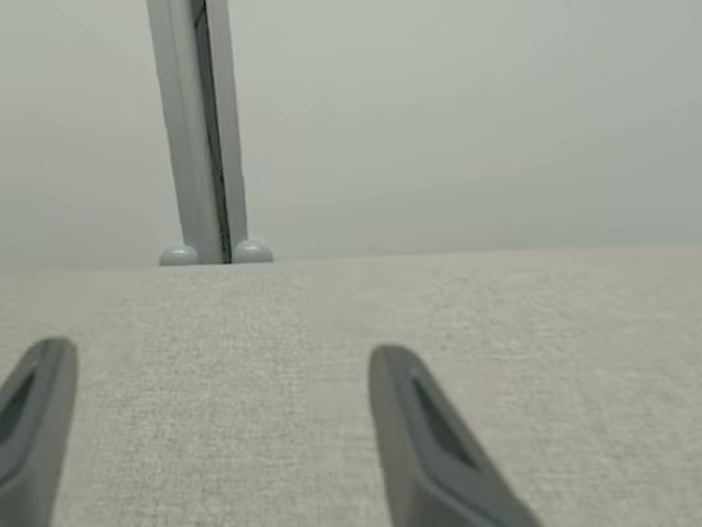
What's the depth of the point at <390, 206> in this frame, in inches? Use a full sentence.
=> The point at <390, 206> appears at a camera distance of 27.0 in.
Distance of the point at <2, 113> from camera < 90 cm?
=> yes
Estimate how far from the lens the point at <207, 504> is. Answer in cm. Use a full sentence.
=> From where the picture was taken, the point at <207, 504> is about 22.8 cm away.
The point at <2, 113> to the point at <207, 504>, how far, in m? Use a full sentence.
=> The point at <2, 113> and the point at <207, 504> sit about 0.523 m from each other.
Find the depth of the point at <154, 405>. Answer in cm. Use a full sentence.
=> The distance from the camera to the point at <154, 405> is 27.6 cm.
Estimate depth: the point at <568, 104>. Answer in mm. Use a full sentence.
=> The distance from the camera to the point at <568, 104> is 649 mm.
